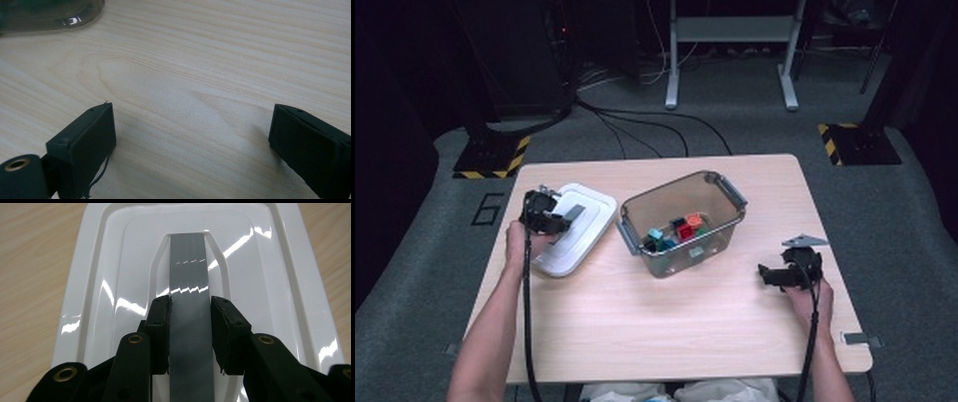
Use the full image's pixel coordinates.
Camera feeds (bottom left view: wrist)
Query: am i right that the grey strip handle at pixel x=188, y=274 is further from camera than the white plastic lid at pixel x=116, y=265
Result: no
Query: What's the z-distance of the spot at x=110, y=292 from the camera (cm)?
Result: 16.2 cm
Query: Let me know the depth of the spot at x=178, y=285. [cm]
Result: 11.6 cm
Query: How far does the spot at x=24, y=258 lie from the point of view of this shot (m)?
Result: 0.187 m
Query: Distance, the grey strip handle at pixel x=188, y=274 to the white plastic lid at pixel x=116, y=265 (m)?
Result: 0.083 m
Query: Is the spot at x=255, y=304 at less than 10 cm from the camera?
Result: no
